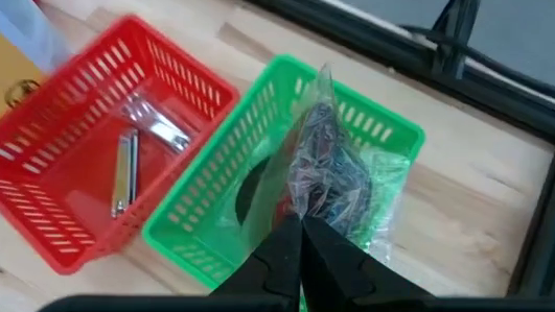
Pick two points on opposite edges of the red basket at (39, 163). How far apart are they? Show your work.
Physical size: about 15.1 cm
Opposite edges: (15, 225), (192, 58)
Size in pixels = sqrt((192 - 15)^2 + (225 - 58)^2) = 243 px
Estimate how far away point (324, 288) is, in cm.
7.4
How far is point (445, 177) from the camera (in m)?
0.262
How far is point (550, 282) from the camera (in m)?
0.224
